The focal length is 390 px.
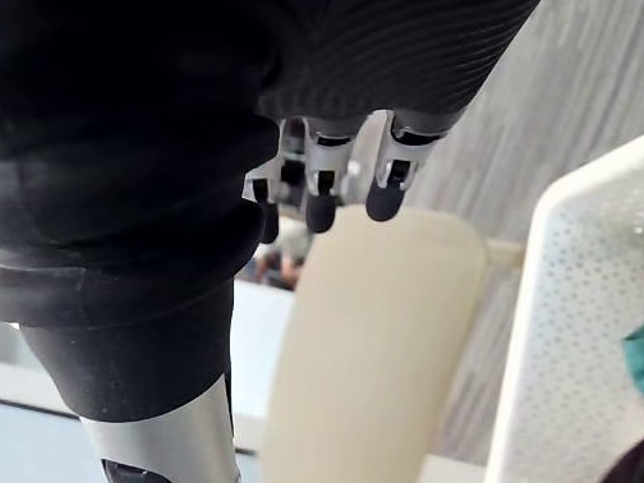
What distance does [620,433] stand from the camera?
0.356 m

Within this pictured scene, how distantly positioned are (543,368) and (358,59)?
38.6 cm

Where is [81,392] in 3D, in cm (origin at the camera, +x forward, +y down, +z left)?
(6.3, 2.7, 4.2)

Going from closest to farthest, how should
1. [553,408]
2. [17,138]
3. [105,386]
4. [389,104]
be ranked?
[17,138]
[105,386]
[389,104]
[553,408]

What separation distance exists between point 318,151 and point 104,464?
0.119 metres

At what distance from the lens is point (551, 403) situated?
0.363m

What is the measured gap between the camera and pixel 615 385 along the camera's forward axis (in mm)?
364

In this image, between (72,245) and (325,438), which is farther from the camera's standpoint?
(325,438)

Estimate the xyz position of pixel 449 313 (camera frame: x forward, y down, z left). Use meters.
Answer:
(0.421, 0.077, -0.134)

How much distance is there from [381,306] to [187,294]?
0.394 metres

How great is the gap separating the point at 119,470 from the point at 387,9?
0.098m

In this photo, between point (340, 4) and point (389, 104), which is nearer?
point (340, 4)

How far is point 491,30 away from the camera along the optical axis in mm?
78

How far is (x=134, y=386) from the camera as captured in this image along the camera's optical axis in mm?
63

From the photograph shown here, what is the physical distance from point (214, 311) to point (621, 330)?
42.6cm

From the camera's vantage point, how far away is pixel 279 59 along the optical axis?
0.209 ft

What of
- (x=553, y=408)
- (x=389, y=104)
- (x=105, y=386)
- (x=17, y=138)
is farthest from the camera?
(x=553, y=408)

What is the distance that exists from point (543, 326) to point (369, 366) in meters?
0.175

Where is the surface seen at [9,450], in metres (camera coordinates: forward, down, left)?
(0.564, 0.342, 0.510)

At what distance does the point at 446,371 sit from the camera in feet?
1.398

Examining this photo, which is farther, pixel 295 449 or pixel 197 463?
pixel 295 449

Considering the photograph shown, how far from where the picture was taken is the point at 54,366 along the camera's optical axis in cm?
6.0

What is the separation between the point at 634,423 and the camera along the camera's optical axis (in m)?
0.358
